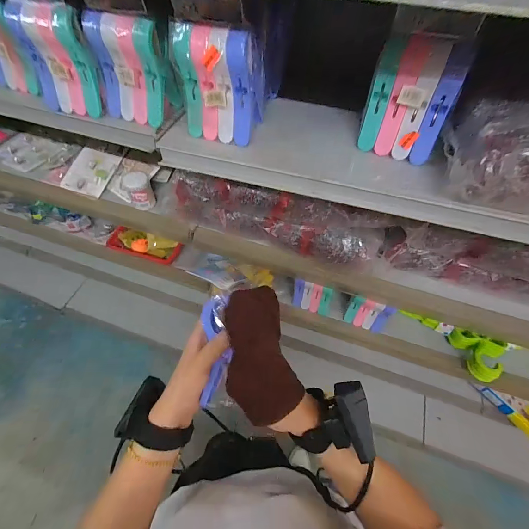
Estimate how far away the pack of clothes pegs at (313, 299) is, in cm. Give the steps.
Edges: (293, 290), (331, 302)
Actual size ≈ 10.8 cm
Size in the image = sqrt((331 - 293)^2 + (302 - 290)^2) = 40 px
Focal length ≈ 280 px
Depth = focal length * actual size / size in the image = 280 * 10.8 / 40 = 75.6 cm
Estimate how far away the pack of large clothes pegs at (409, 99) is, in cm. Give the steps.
Edges: (434, 33), (394, 159)
Actual size ≈ 16.8 cm
Size in the image = sqrt((434 - 394)^2 + (159 - 33)^2) = 132 px
Depth = focal length * actual size / size in the image = 280 * 16.8 / 132 = 35.6 cm
